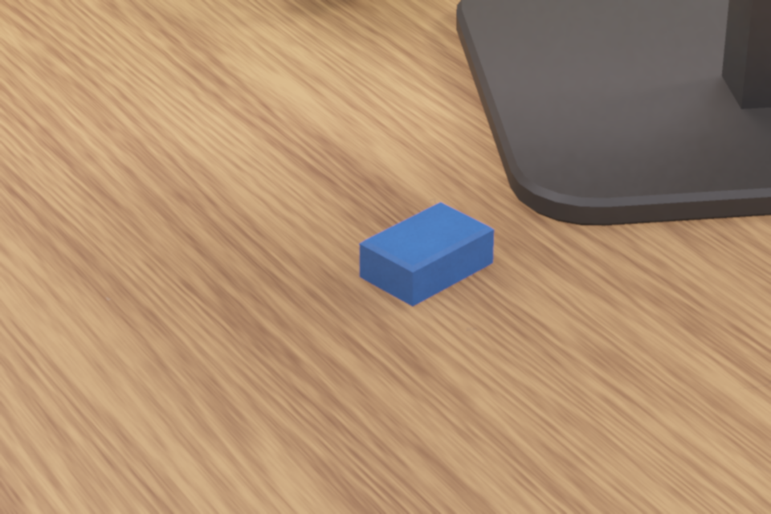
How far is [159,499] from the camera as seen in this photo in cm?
49.4

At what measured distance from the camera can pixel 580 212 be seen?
1.980ft

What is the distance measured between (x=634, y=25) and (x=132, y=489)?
0.30 m

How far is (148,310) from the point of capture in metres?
0.57

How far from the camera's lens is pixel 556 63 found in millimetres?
682

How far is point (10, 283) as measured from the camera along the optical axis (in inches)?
22.88

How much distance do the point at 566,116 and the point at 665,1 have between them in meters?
0.10

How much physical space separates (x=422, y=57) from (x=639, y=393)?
0.707 feet

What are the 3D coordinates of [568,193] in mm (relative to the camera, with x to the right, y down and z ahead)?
(56, -20, 605)

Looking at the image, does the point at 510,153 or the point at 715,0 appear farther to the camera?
the point at 715,0

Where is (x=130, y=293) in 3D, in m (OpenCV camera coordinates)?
(-0.075, 0.011, 0.576)

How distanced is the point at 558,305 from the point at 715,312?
45 millimetres

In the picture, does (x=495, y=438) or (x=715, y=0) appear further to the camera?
(x=715, y=0)

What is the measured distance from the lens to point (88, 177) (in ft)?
2.08

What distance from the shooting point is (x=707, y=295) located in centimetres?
57.4

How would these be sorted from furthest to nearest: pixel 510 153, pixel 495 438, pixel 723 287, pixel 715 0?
1. pixel 715 0
2. pixel 510 153
3. pixel 723 287
4. pixel 495 438

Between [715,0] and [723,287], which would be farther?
[715,0]

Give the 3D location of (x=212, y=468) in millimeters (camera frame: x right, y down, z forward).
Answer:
(-45, 55, 505)

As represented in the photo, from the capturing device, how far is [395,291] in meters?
0.57

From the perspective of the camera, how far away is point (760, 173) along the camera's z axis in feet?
2.02

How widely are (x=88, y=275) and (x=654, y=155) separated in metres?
0.18

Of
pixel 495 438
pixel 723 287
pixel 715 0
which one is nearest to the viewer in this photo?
pixel 495 438

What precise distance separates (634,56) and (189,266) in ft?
0.62
